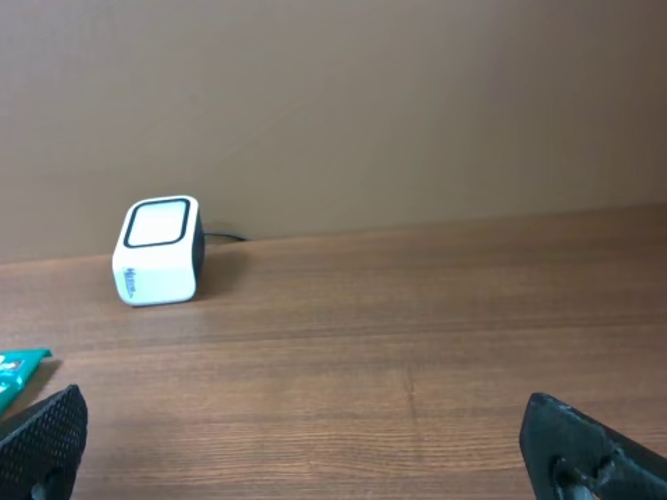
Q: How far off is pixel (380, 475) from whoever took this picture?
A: Relative to the camera, pixel (380, 475) sits at a depth of 11.4 inches.
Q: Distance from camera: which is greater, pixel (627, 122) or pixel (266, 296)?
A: Between pixel (266, 296) and pixel (627, 122), the one that lies farther from the camera is pixel (627, 122).
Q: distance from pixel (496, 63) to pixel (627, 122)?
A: The distance of pixel (496, 63) from pixel (627, 122) is about 7.5 inches.
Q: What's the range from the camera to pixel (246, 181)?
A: In this image, the depth of pixel (246, 181) is roughly 23.6 inches.
